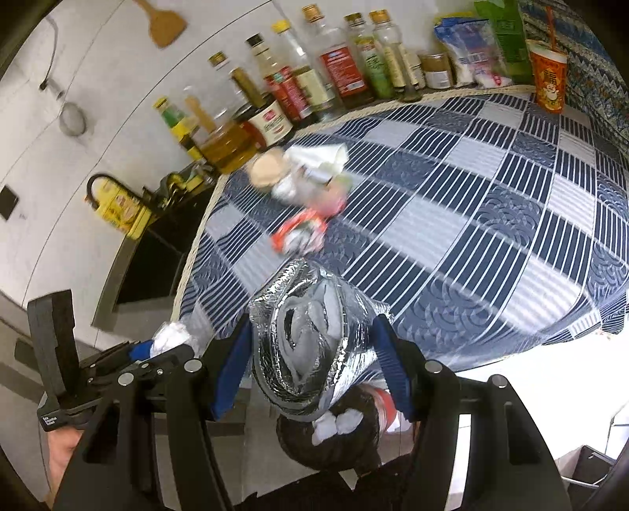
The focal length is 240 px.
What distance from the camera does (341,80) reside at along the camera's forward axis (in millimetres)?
387

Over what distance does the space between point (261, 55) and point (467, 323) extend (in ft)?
1.811

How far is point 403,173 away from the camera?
0.286m

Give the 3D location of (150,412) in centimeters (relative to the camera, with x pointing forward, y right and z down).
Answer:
(5.8, -5.7, 5.3)

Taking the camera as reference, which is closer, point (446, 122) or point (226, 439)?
point (446, 122)

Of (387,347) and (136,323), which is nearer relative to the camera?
(387,347)

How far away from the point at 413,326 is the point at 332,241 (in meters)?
0.137

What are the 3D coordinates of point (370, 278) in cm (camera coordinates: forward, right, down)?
(23.7, 5.9, 1.7)

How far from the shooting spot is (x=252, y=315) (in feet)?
0.372

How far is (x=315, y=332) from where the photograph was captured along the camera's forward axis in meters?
0.099

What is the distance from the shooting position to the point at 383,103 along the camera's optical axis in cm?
40.0

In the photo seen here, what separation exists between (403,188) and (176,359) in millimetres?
304

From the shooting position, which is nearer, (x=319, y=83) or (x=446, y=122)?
(x=446, y=122)

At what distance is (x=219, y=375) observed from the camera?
71mm

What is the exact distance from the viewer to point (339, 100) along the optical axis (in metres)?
0.420

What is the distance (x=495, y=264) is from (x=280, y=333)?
20.3 cm

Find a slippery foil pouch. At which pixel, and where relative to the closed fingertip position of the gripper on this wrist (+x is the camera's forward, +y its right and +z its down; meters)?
(311, 338), offset (-0.031, -0.001, -0.004)

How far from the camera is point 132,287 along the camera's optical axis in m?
0.621
